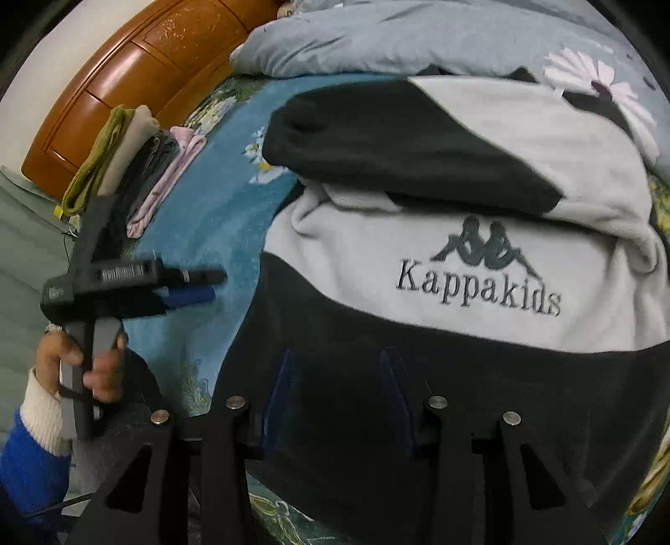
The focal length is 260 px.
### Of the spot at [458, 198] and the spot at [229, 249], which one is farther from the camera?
The spot at [229, 249].

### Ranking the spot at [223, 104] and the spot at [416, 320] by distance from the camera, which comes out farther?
The spot at [223, 104].

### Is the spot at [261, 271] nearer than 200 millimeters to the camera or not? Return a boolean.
False

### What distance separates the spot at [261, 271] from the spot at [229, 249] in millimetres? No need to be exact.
93 millimeters.

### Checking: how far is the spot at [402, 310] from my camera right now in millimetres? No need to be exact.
193 millimeters.

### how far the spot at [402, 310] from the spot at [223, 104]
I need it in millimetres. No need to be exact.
837 millimeters.

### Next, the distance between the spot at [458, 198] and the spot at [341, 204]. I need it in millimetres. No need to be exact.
108 millimeters.

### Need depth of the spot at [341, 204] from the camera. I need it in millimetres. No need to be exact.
236 millimeters.

